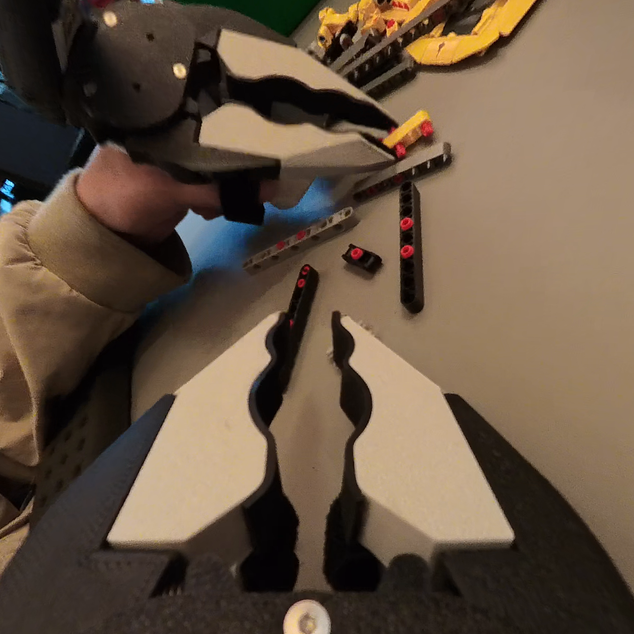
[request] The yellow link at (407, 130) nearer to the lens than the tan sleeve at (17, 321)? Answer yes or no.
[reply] yes
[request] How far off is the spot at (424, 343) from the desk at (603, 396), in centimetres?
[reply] 6.3 cm
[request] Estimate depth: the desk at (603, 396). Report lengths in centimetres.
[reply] 11.6 cm
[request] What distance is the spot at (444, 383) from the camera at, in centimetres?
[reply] 14.8 cm
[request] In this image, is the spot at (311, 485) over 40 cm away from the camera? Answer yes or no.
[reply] no
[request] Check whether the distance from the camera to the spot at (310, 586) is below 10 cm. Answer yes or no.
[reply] no
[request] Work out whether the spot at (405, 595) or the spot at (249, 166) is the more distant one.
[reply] the spot at (249, 166)
